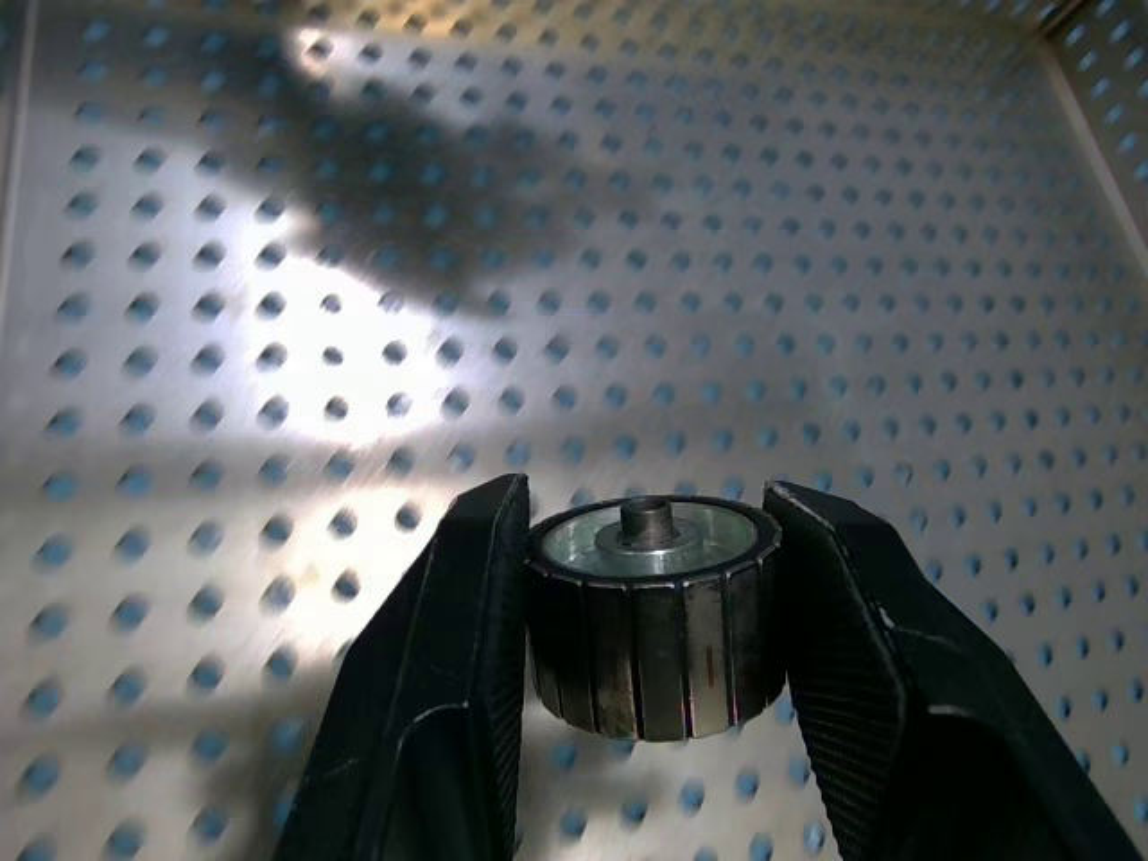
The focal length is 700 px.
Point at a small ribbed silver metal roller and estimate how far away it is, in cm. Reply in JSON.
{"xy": [650, 616], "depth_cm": 7.5}
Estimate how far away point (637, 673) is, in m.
0.076
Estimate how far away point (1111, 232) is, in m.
0.286
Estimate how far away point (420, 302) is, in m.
0.194
